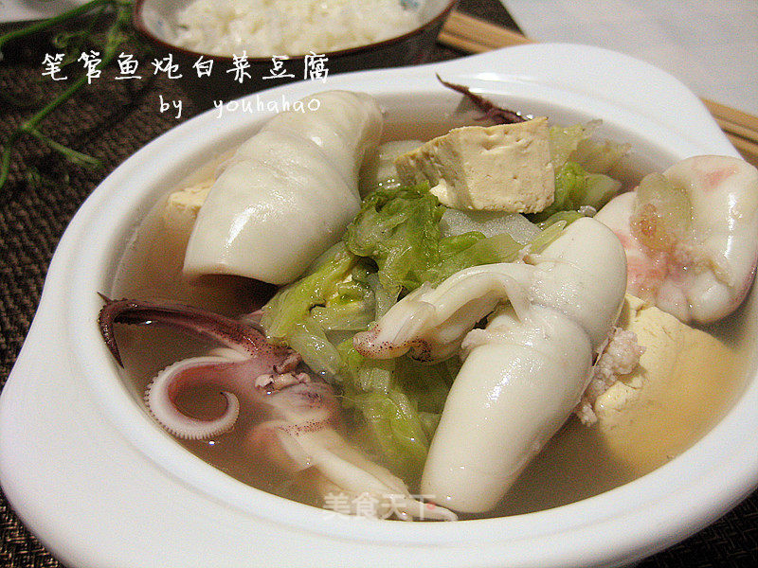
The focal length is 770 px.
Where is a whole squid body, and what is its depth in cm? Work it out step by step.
Position in the image: (508, 357)
Opposite edges: (423, 490), (593, 221)
Span in the image = √((593 - 423)² + (490 - 221)²) = 318 px
Actual span ≈ 7.4 cm
Depth = focal length × actual span / span in the image = 770 × 7.4 / 318 = 17.9 cm
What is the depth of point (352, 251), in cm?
20.8
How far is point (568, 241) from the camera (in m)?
0.192
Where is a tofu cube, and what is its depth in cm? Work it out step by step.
Position in the image: (486, 168)
Opposite edges: (395, 166), (552, 169)
Span in the image = √((552 - 395)² + (169 - 166)²) = 157 px
Actual span ≈ 4.3 cm
Depth = focal length × actual span / span in the image = 770 × 4.3 / 157 = 21.1 cm
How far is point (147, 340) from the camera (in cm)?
21.3
